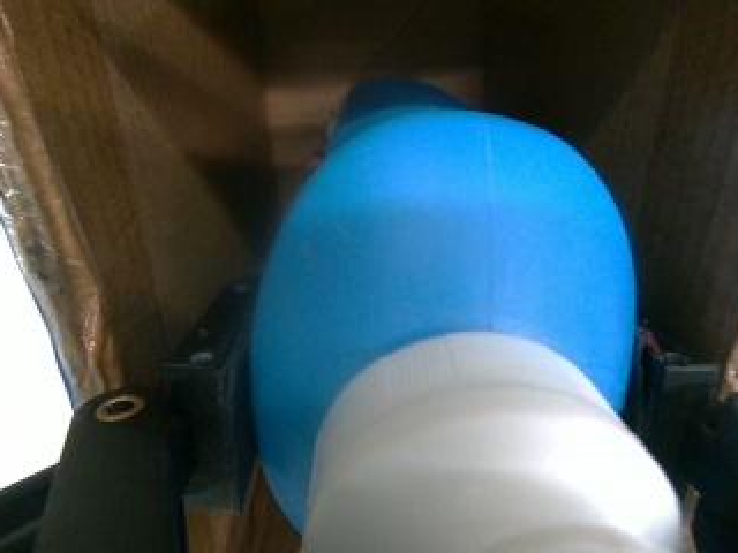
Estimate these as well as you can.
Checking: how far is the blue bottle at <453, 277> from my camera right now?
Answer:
The blue bottle at <453, 277> sits about 2.5 in away.
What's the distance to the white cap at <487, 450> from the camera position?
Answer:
1.9 in from the camera.
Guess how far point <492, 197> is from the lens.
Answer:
The depth is 2.5 in.
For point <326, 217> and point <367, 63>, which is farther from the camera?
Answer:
point <367, 63>
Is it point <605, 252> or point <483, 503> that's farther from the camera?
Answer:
Point <605, 252> is farther.
